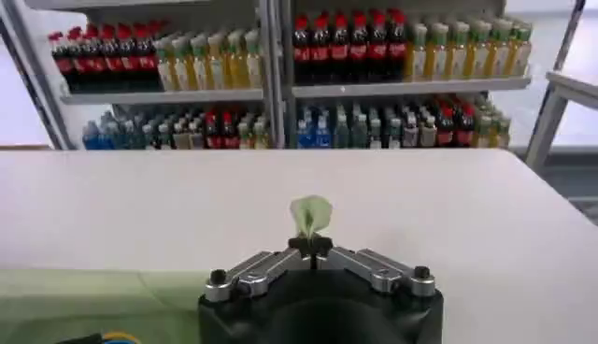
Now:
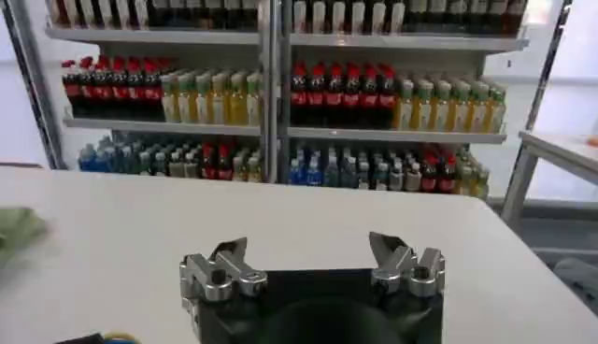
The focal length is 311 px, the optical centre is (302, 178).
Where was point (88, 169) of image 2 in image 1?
[93, 147]
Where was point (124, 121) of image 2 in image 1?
[122, 94]
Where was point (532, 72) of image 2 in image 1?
[561, 4]
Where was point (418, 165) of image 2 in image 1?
[433, 119]
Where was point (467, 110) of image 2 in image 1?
[487, 53]
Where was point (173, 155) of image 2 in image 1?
[176, 126]
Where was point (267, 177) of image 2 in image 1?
[275, 141]
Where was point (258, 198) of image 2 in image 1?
[263, 166]
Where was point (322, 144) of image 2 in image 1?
[330, 103]
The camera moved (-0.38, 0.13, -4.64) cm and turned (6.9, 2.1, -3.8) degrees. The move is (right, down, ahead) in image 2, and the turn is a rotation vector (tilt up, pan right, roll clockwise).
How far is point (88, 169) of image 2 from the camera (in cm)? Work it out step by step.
Match in image 1: (93, 147)
Lens distortion: small
Corrected for the turn = (93, 147) rotated by (-6.9, -2.1, 3.8) degrees = (79, 170)
Disparity in x = 79 - 88 = -9 px, too small to triangulate
Depth by eye ≈ 140.5 cm
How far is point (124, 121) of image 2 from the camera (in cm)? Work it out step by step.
Match in image 1: (122, 94)
Lens distortion: small
Corrected for the turn = (122, 94) rotated by (-6.9, -2.1, 3.8) degrees = (116, 120)
Disparity in x = 116 - 124 = -8 px, too small to triangulate
Depth by eye ≈ 130.8 cm
